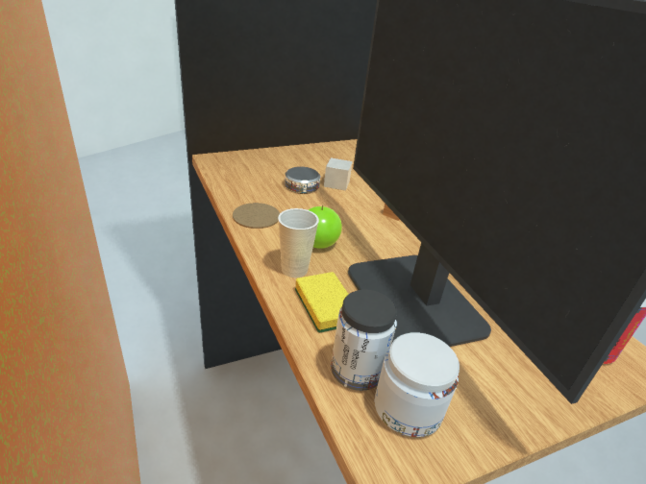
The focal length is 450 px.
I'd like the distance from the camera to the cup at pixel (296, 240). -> Roughly 0.735m
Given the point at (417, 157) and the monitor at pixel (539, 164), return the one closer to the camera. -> The monitor at pixel (539, 164)
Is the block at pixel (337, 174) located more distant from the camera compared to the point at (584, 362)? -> Yep
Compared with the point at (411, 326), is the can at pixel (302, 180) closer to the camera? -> Nope
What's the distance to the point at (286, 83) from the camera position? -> Roughly 1.188m
